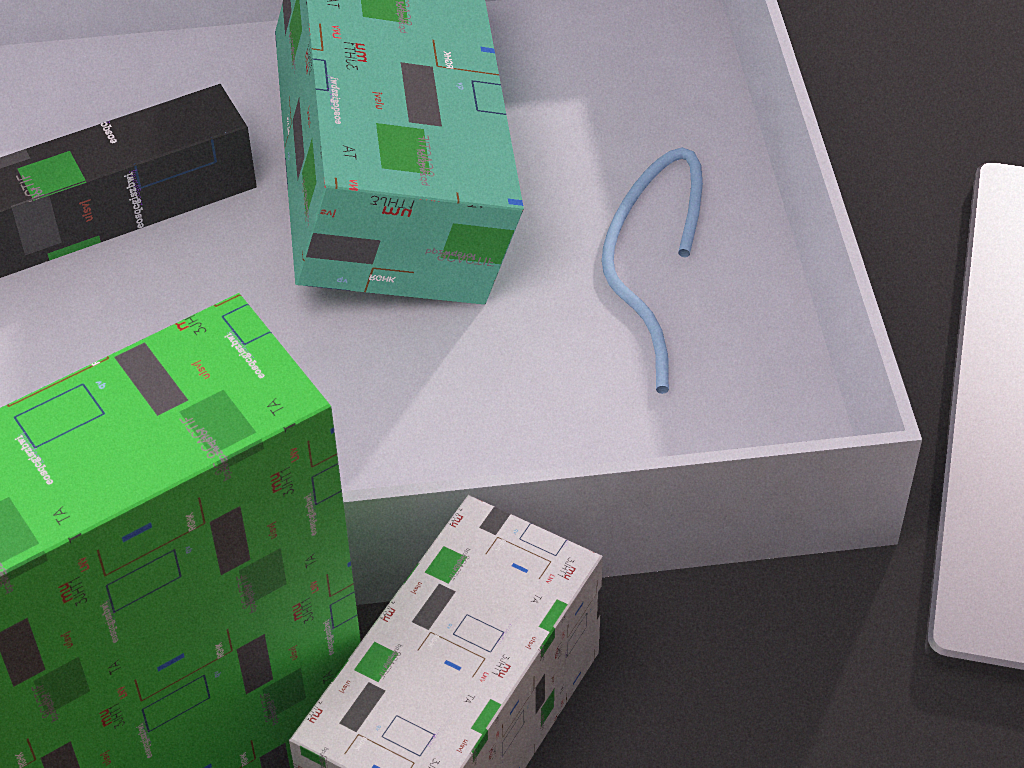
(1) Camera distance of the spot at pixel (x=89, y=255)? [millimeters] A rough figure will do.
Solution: 1012 mm
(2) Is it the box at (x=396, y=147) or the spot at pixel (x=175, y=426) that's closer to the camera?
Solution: the spot at pixel (x=175, y=426)
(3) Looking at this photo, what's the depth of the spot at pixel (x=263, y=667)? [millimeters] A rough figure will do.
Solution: 757 mm
